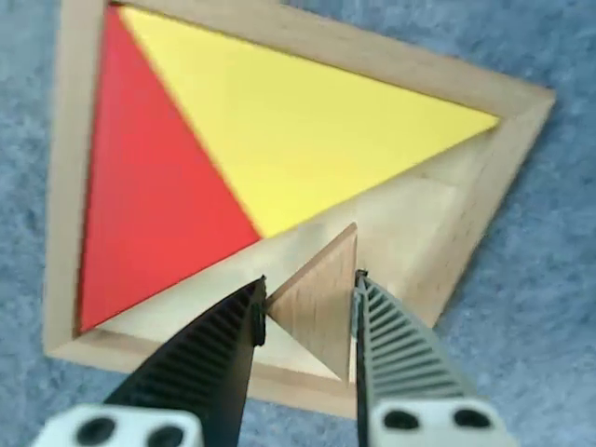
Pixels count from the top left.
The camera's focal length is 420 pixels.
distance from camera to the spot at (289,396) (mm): 151
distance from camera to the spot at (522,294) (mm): 141
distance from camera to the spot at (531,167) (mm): 121
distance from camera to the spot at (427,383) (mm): 82
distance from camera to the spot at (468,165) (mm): 112
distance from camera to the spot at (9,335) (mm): 151
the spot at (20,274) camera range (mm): 139
